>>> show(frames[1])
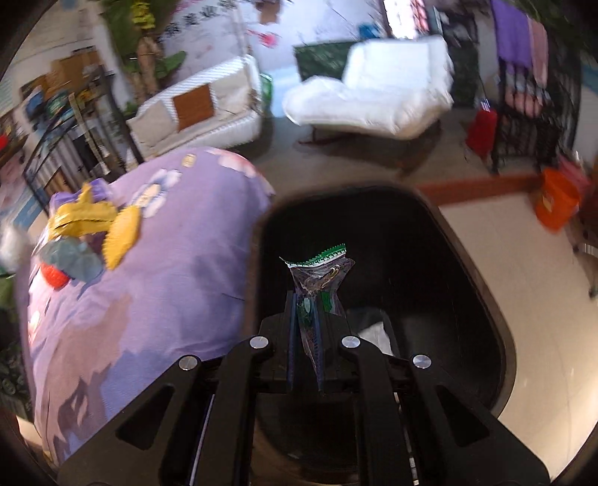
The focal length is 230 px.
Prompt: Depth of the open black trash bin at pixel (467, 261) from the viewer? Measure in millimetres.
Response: Maybe 168 mm.

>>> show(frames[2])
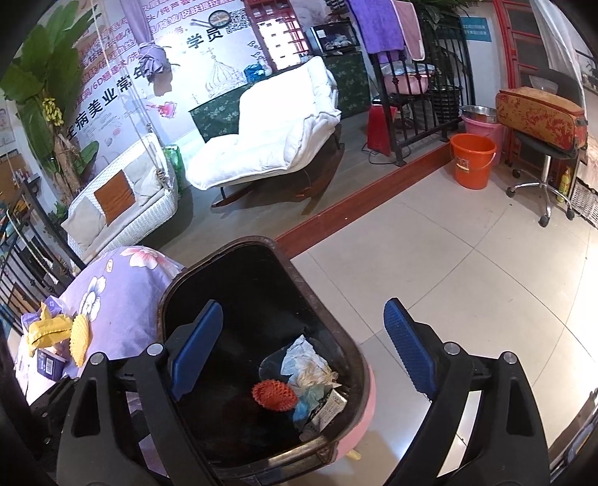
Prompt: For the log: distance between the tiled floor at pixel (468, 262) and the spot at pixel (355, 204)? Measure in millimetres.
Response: Straight line: 617 mm.

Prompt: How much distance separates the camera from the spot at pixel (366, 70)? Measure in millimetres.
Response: Roughly 1976 mm.

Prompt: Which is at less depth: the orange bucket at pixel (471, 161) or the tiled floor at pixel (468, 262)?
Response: The tiled floor sits closer.

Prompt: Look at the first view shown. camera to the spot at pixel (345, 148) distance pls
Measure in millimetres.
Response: Roughly 1313 mm.

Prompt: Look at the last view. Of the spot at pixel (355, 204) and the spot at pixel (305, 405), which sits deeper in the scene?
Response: The spot at pixel (355, 204), it's more distant.

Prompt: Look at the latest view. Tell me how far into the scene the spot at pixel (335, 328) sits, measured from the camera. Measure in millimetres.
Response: About 189 mm from the camera.

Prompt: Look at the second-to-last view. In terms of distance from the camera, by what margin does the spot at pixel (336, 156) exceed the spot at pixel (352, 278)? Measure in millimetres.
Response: 884 mm more distance.

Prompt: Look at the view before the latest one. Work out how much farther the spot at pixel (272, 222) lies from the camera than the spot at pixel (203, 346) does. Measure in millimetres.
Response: 112 mm.

